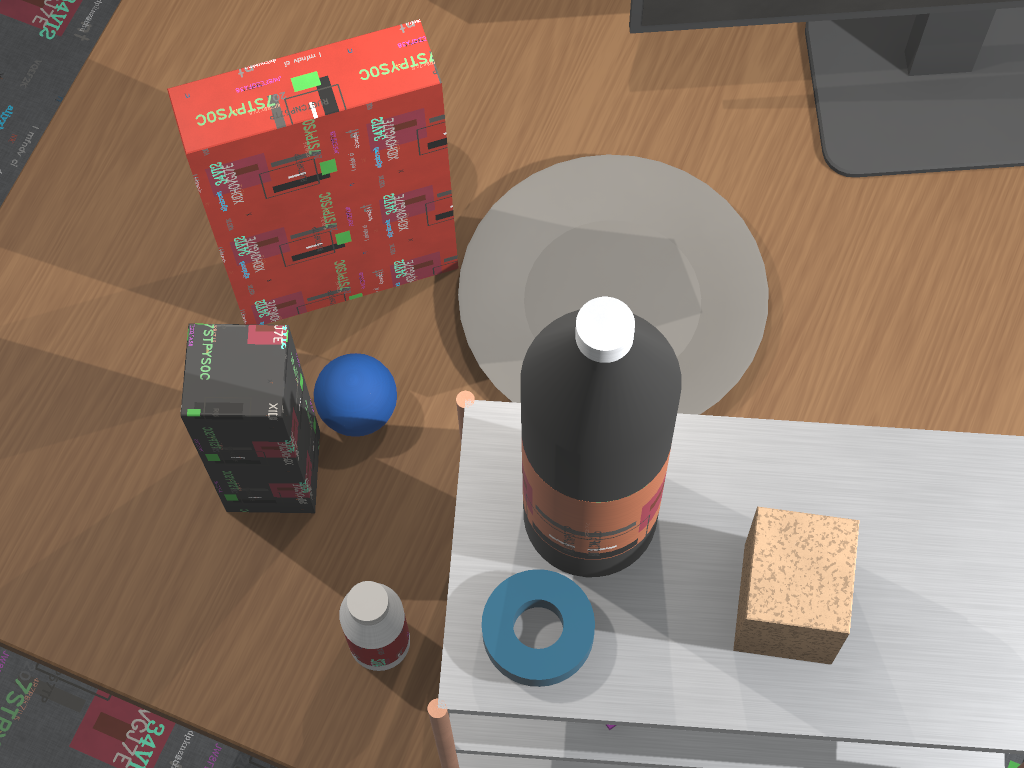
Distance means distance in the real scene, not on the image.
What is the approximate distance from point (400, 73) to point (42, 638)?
534mm

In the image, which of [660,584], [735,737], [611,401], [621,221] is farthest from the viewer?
[621,221]

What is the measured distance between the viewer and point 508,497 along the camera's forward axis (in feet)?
4.231

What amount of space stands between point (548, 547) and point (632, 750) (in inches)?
7.83

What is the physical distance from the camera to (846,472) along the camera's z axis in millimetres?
1293

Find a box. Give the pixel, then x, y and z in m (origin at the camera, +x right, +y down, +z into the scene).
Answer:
[251,417], at (-0.182, 0.023, 1.372)

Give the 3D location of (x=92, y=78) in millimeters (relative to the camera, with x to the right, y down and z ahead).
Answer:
(-368, -268, 1724)

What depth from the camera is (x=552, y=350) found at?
1.041 metres

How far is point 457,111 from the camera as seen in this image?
5.601ft

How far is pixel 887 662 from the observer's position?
1.246 meters

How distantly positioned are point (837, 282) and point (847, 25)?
0.244 meters

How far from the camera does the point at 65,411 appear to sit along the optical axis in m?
1.609

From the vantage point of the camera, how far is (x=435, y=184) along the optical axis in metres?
1.502

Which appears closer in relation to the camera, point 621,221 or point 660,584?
point 660,584

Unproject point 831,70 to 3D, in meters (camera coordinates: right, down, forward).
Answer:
(0.278, -0.272, 1.706)

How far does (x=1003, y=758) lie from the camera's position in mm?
1353

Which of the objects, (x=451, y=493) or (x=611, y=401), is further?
(x=451, y=493)

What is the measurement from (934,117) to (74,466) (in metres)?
0.782
